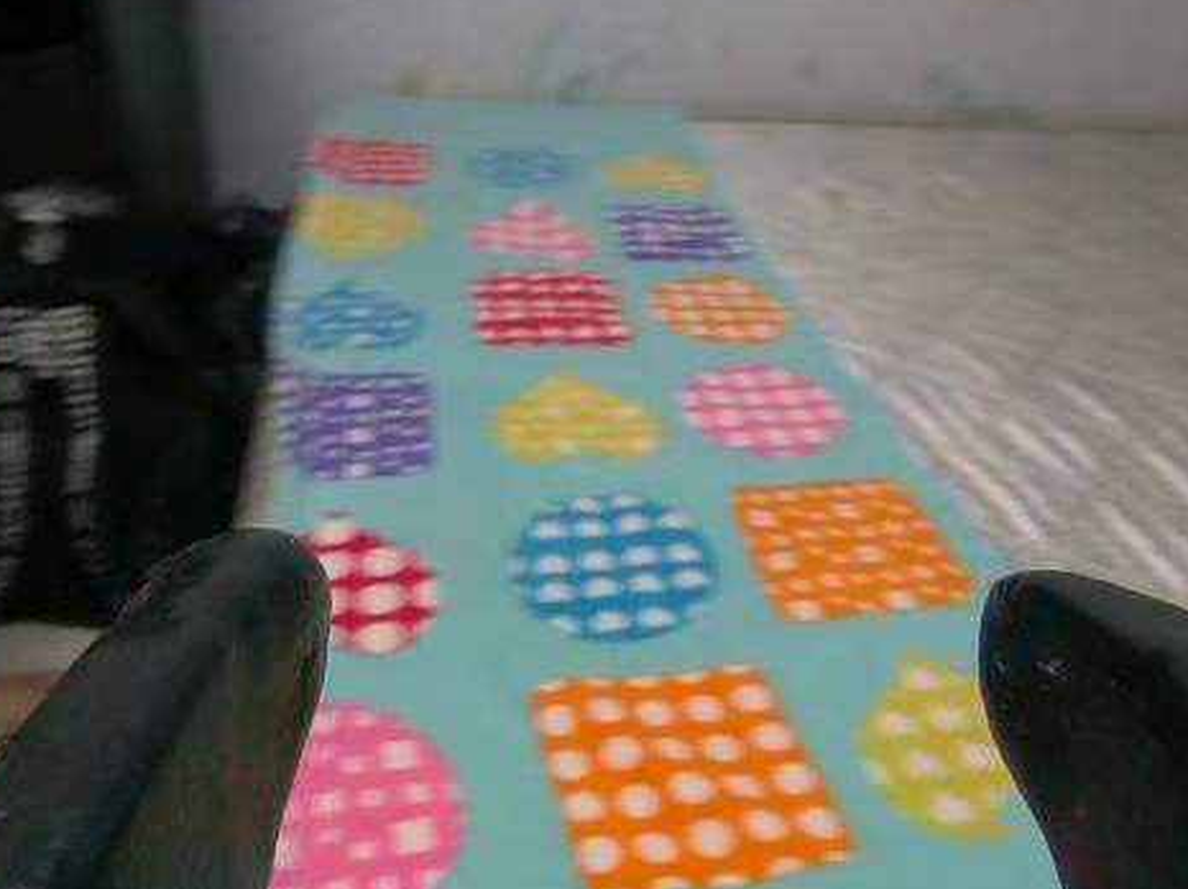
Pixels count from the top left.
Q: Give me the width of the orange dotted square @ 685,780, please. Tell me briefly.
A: The breadth of the orange dotted square @ 685,780 is about 13.6 cm.
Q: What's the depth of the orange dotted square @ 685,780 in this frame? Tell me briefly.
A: The orange dotted square @ 685,780 sits 53.0 cm from the camera.
